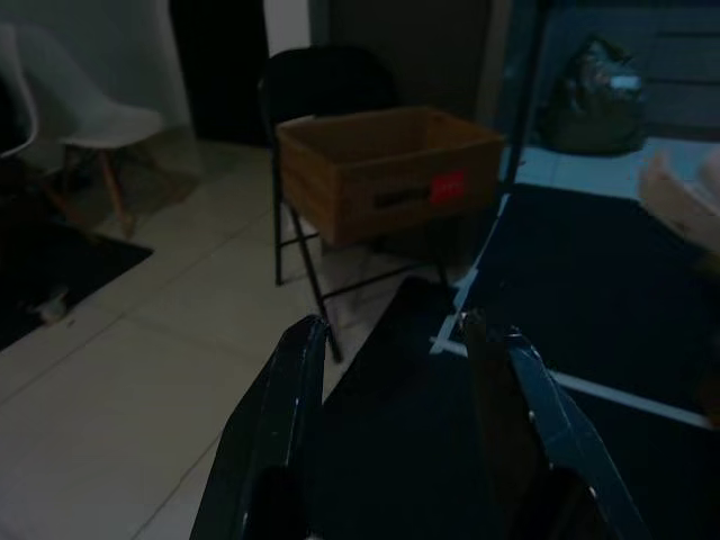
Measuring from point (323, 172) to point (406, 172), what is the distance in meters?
0.166

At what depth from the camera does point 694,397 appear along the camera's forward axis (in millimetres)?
1060

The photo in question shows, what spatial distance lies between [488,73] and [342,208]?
0.614 metres

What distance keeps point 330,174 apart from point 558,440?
85.5 centimetres

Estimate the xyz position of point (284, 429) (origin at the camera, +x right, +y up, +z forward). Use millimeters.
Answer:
(-12, -25, 70)

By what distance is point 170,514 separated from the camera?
879mm

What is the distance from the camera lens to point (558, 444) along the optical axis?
0.218 feet

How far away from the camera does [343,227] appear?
0.935m

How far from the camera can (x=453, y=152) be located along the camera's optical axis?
946 mm

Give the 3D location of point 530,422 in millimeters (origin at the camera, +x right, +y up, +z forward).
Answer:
(26, -24, 70)

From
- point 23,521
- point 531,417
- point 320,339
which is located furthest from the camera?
point 23,521

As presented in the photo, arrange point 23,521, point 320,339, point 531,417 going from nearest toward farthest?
point 531,417
point 320,339
point 23,521

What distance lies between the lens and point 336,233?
940 mm

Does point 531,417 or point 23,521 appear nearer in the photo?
point 531,417

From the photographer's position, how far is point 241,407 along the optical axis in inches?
3.19

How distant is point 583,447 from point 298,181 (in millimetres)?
998

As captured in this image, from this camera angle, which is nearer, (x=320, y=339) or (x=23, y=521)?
(x=320, y=339)

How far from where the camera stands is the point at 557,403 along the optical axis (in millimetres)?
72

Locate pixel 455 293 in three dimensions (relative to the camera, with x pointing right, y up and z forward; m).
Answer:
(0.282, -0.079, 1.418)

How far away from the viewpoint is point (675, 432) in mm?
978
